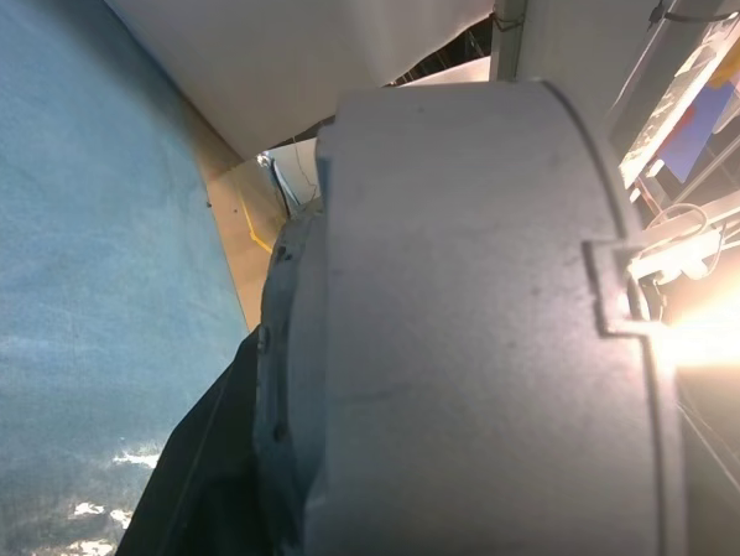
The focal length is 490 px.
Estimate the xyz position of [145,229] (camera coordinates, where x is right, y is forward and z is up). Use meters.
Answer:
(-0.164, 0.352, 0.035)

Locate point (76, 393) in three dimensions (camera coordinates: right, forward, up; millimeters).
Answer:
(-130, 211, -51)

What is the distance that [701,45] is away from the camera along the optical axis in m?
0.313

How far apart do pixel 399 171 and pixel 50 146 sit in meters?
0.297

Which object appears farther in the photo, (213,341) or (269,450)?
(213,341)

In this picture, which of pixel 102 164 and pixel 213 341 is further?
pixel 213 341

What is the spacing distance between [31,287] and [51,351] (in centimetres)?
3.1

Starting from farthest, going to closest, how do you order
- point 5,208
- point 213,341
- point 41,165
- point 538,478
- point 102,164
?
point 213,341, point 102,164, point 41,165, point 5,208, point 538,478

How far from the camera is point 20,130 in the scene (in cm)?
26.1

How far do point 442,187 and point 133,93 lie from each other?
1.605 feet

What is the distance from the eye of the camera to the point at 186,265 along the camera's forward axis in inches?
15.47

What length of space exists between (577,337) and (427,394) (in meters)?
0.019

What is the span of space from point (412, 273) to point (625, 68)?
1.387ft

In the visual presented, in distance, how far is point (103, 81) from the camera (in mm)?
406

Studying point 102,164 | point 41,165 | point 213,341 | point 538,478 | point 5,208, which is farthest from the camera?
point 213,341

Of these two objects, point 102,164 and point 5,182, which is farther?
point 102,164

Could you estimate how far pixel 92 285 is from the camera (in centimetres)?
25.9

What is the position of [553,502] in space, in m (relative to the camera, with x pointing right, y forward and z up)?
(0.021, 0.055, -0.025)

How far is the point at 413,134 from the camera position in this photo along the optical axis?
0.218 feet

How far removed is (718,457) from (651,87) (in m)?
0.392

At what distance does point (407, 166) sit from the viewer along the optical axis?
0.064 metres

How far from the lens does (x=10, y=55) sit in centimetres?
28.7

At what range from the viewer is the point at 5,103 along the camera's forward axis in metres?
0.259
